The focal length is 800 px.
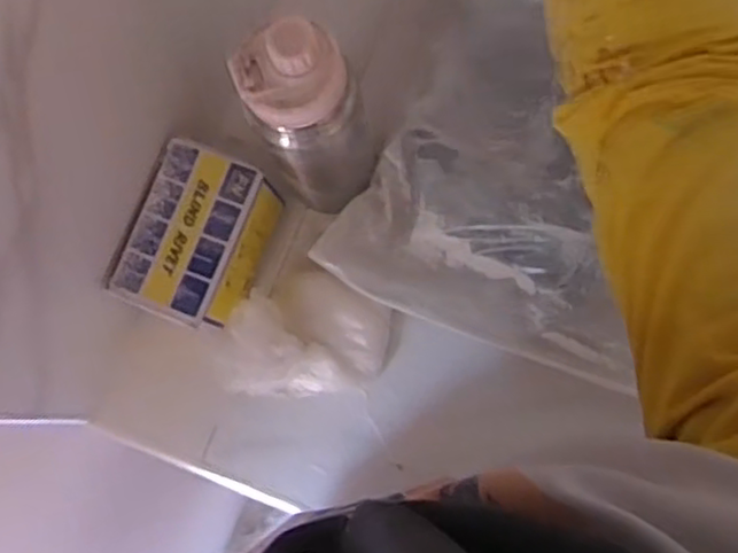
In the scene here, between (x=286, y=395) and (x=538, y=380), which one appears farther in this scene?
(x=286, y=395)

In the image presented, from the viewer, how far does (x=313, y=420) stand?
2.281 ft

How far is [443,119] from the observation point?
0.678m

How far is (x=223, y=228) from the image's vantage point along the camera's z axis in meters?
0.640

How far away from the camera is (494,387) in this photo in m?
0.648

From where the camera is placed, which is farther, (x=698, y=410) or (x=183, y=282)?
(x=183, y=282)

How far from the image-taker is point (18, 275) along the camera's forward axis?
1.770 feet

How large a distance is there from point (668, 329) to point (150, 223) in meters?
0.461

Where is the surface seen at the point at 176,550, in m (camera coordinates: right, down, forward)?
(-0.225, 0.319, 0.919)

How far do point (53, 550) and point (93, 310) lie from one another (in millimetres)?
368

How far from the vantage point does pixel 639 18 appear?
0.336 meters

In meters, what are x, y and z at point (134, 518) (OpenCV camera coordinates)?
(-0.269, 0.277, 0.907)

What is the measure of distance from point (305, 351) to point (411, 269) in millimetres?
113

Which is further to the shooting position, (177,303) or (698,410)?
(177,303)

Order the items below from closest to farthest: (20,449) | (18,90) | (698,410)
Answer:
(698,410) < (18,90) < (20,449)

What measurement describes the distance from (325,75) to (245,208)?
0.540ft

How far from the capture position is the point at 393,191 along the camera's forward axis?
66.5cm

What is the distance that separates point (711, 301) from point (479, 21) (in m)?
0.489

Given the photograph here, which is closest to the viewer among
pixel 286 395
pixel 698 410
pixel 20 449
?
pixel 698 410

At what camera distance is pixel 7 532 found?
0.837 m

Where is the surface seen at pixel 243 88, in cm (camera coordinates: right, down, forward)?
(-7.8, -11.7, 50.6)

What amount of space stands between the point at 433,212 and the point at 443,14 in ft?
0.641

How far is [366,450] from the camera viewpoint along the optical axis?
2.272ft
